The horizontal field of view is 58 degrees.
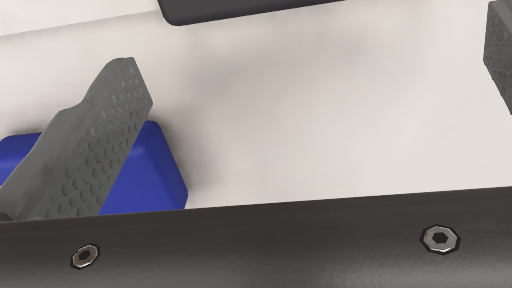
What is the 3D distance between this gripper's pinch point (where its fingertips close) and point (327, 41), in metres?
0.13

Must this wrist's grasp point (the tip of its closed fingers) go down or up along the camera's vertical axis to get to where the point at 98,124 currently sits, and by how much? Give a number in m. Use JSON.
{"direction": "down", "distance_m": 0.022}

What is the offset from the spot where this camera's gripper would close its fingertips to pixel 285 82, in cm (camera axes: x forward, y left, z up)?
(14.5, -0.4, 1.2)

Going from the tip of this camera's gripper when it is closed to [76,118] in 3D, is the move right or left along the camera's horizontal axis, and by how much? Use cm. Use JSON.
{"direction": "left", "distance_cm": 6.5}

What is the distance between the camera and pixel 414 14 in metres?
0.26

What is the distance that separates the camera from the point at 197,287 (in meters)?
0.06

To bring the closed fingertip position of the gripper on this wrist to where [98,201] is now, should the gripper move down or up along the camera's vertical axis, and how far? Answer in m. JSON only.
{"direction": "down", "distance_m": 0.044}

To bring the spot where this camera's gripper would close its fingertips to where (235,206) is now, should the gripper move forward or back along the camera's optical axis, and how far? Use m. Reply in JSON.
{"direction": "back", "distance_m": 0.079}

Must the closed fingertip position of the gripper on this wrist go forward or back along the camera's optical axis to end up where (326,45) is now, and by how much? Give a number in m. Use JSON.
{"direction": "forward", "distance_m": 0.125}

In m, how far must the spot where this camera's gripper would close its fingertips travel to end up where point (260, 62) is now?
0.14

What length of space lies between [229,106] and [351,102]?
8.1 centimetres

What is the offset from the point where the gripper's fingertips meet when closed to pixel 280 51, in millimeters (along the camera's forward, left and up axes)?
(131, -1, 29)

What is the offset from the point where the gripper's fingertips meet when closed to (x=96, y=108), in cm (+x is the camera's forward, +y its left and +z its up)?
(-1.7, 6.1, -1.8)

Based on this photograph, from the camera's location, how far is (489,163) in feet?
1.05

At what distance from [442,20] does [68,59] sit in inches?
9.14

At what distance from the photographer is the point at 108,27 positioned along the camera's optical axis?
282mm

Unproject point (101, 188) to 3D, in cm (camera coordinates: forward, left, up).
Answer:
(12.9, 4.3, -1.3)

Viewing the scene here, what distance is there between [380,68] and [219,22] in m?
0.10

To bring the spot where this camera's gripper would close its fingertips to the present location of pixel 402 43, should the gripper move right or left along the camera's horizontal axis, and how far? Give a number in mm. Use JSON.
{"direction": "right", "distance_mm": 71}

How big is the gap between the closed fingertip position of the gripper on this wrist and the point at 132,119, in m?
0.06
